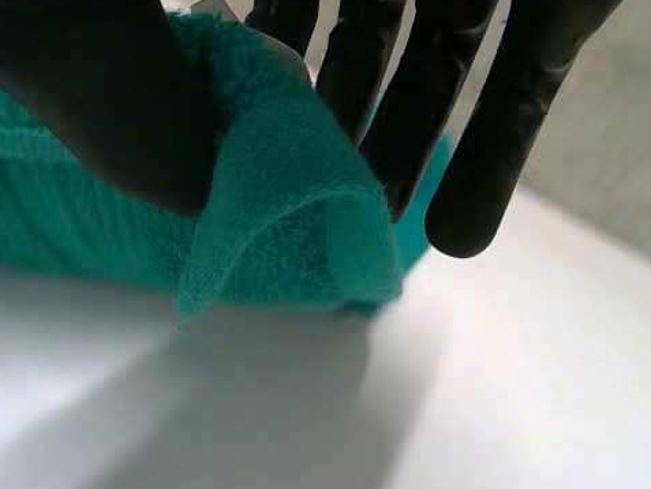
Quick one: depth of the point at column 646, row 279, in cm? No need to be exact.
53
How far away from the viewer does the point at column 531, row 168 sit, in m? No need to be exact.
0.60
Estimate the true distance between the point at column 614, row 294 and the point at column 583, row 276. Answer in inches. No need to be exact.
1
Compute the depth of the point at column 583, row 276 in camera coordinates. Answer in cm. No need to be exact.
49
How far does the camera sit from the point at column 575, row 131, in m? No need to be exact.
0.57
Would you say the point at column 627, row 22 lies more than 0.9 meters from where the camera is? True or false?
false
